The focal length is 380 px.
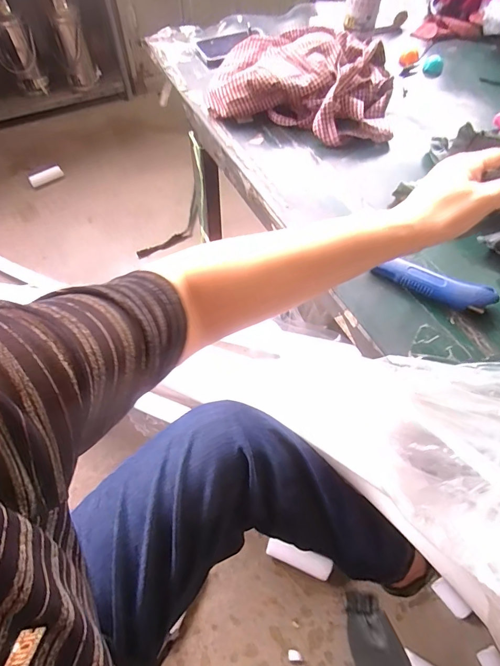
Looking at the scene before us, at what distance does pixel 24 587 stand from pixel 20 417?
70 millimetres

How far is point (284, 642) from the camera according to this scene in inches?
33.23

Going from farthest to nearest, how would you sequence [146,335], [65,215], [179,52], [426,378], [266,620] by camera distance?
[65,215] > [266,620] > [179,52] > [426,378] > [146,335]

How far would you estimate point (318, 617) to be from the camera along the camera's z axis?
865mm

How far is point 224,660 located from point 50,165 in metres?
1.78

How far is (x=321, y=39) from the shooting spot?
0.64 m

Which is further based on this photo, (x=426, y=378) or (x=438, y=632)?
(x=438, y=632)

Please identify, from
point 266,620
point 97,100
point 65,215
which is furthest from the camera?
point 97,100

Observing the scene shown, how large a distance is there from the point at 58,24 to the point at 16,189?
2.439 ft

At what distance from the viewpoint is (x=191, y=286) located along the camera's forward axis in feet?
0.99

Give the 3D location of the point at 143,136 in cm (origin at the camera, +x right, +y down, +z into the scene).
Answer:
(-54.9, -101.1, 196.5)

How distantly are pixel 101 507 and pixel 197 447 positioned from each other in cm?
12.8

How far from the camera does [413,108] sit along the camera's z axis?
2.289 ft

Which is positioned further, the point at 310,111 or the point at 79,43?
the point at 79,43

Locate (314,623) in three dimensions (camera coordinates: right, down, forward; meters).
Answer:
(0.145, 0.656, 0.860)

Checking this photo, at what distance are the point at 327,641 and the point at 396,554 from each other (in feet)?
1.68

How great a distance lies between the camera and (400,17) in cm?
85.3

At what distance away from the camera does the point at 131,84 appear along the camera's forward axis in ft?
6.44

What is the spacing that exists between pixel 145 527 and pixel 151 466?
2.36 inches

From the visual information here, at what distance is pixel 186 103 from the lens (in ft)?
2.26

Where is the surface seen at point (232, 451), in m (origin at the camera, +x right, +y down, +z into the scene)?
(-0.019, 0.126, 0.407)

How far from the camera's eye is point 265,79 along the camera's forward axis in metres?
0.62
